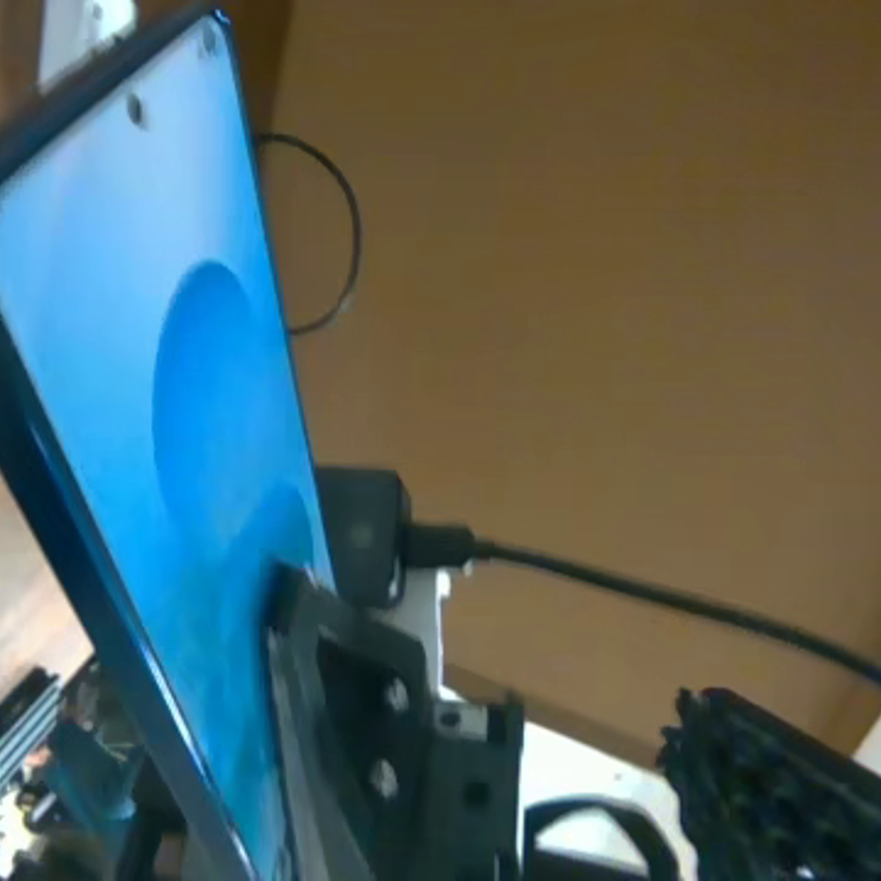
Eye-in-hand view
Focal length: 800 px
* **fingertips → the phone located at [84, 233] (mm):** 62
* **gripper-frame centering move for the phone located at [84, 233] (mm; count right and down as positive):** [-25, -56]
